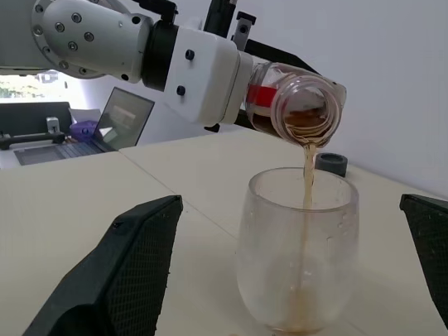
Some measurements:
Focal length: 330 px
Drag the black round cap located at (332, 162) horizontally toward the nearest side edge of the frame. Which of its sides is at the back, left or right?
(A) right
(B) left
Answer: (B)
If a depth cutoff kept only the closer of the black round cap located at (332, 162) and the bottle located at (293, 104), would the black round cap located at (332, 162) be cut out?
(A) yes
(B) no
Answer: (A)
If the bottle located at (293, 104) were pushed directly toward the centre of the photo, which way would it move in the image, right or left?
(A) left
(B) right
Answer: (A)
